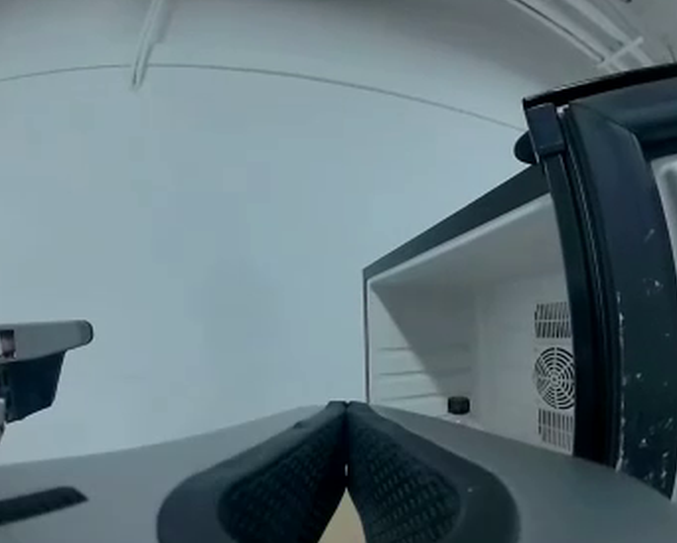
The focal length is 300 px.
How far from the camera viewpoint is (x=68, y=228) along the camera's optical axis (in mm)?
794

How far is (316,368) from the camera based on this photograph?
94.3 cm

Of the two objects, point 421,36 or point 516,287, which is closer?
point 516,287

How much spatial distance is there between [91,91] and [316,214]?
1.041m

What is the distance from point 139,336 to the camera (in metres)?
0.817

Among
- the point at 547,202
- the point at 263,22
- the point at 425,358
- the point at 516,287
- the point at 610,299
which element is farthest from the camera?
the point at 263,22

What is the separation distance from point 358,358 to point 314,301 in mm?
242

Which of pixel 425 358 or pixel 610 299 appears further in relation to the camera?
pixel 425 358

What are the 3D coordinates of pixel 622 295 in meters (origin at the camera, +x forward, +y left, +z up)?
(0.074, -0.091, -0.009)

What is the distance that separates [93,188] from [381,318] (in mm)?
1038

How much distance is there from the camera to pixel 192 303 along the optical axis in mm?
876

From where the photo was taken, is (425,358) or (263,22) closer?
(425,358)

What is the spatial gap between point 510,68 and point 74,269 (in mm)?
2485

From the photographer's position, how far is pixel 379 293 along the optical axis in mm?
477

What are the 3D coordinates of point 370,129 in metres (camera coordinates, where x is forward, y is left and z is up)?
(1.143, -0.129, 0.586)

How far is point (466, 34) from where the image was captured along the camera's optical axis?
57.91 inches

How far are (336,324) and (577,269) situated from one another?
917mm

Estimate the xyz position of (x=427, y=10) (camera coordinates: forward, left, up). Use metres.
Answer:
(1.419, -0.544, 1.607)

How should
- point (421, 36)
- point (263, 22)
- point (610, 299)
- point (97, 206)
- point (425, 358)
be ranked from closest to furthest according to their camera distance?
point (610, 299)
point (425, 358)
point (97, 206)
point (263, 22)
point (421, 36)

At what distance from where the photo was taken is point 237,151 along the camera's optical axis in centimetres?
98.5

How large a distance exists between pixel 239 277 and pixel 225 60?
90.6 centimetres

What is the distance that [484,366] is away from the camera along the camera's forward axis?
477 mm

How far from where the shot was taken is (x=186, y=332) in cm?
85.8
